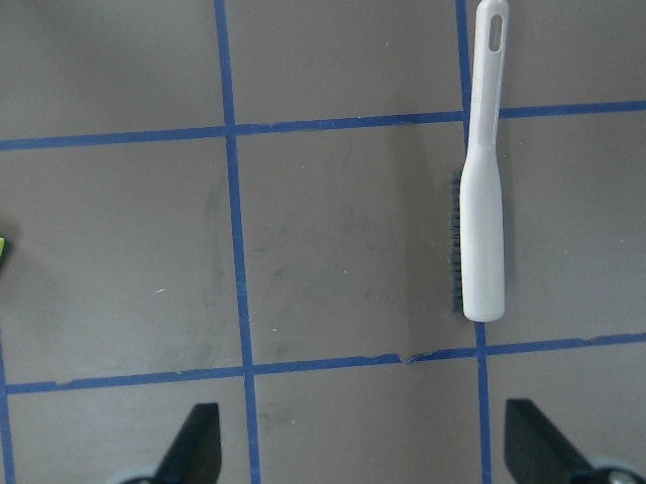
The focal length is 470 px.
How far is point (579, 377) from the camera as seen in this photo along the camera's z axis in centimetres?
48.3

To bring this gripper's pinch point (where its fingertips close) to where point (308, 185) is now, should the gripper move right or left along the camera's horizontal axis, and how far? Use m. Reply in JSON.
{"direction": "left", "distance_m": 0.028}

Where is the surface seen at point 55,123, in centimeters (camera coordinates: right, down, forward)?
(-25.9, -11.6, 44.9)

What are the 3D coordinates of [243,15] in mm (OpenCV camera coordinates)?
(-78, -220, 451)

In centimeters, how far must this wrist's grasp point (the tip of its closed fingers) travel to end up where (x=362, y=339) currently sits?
31.5

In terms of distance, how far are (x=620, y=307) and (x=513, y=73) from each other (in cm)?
26.3

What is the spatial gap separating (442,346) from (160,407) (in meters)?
0.29

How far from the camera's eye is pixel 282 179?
0.46 metres

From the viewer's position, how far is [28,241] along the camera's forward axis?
0.45 metres

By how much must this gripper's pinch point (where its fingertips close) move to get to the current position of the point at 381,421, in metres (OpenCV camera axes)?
(0.046, 0.124, 0.318)

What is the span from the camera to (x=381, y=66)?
0.46 metres

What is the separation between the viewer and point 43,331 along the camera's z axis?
0.46 metres

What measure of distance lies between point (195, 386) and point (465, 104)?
15.30 inches

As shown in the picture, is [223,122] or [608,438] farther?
[608,438]

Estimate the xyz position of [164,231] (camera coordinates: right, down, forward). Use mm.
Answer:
(-157, -12, 458)

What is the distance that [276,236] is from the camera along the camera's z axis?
1.519 feet

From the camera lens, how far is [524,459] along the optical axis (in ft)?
0.43

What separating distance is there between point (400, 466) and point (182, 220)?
334mm

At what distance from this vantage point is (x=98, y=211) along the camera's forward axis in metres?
0.46

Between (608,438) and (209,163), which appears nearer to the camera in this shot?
(209,163)

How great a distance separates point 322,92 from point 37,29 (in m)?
0.28

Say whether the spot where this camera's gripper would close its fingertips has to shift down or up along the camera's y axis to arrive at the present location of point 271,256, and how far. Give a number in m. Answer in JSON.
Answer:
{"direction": "up", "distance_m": 0.045}

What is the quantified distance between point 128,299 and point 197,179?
0.447ft

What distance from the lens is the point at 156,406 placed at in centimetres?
46.8
